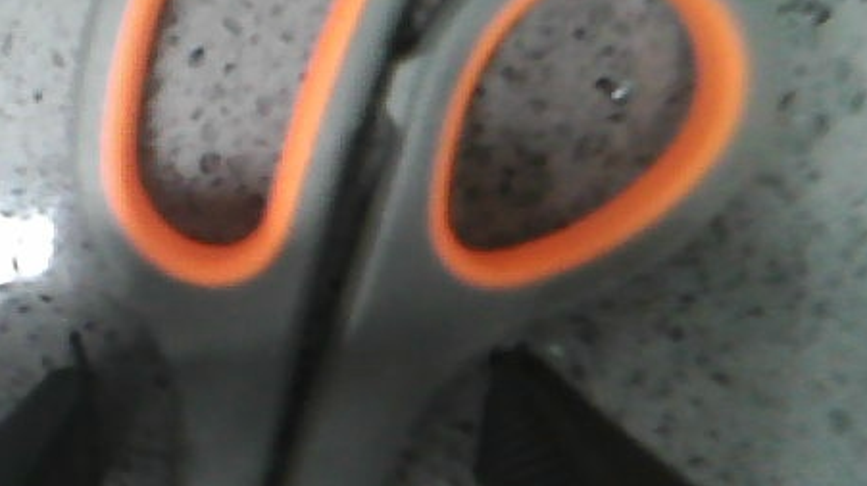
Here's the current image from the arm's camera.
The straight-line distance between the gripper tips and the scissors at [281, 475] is 6 mm.
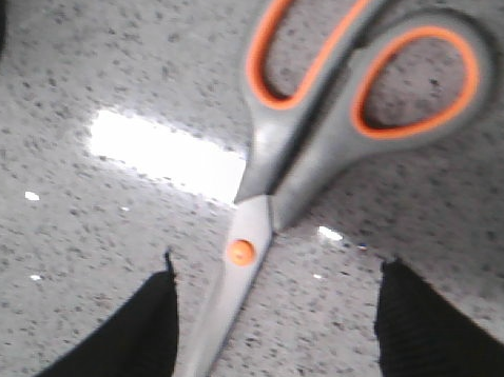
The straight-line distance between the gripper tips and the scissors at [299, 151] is 73 mm.
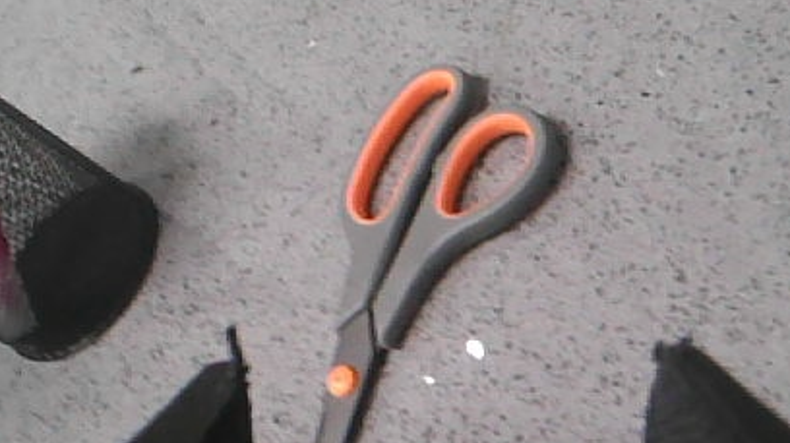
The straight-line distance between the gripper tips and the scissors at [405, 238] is 207 mm.
